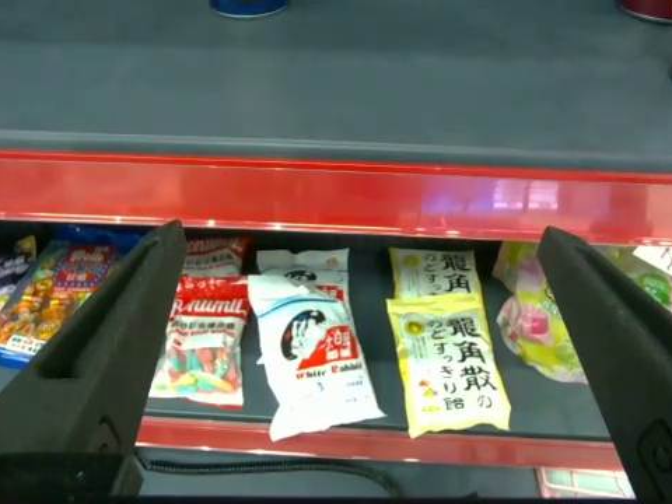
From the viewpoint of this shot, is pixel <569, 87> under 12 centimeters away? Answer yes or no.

No.

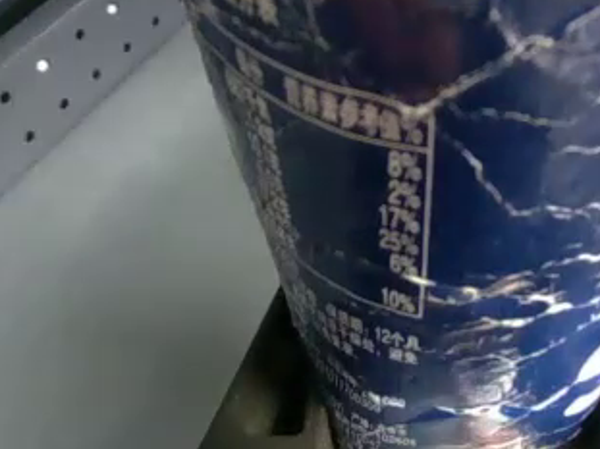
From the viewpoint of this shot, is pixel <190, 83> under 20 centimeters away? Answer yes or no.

No.

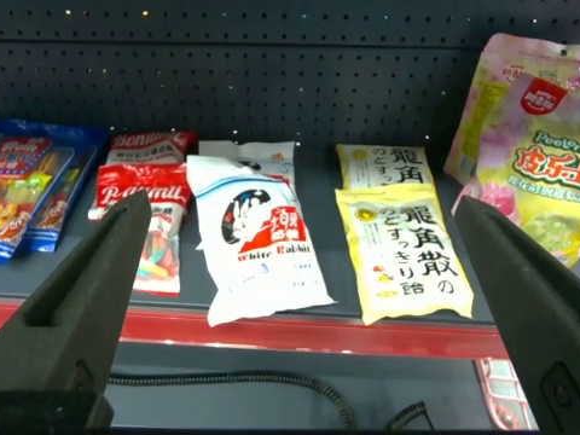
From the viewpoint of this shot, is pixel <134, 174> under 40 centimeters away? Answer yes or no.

No.

